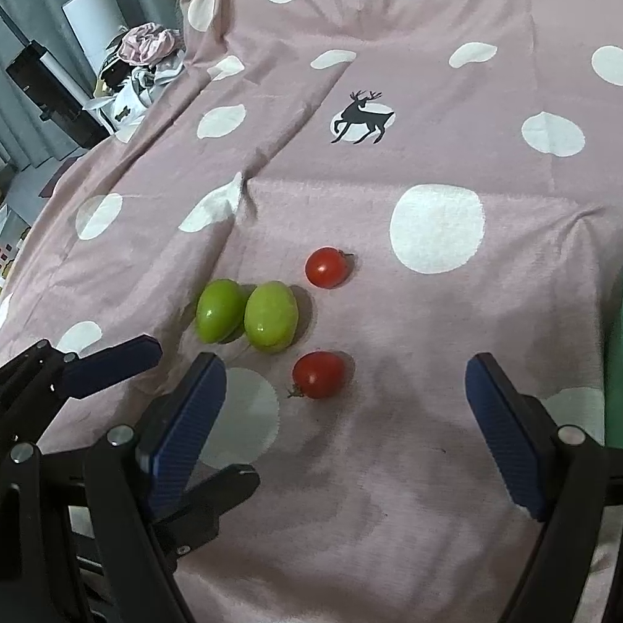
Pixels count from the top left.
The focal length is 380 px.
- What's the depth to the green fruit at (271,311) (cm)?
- 23.1 cm.
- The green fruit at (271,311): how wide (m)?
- 0.035 m.
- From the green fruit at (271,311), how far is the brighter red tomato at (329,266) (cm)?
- 5.2 cm.
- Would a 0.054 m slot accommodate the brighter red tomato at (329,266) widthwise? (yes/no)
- Yes.
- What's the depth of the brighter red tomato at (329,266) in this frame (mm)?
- 258 mm.
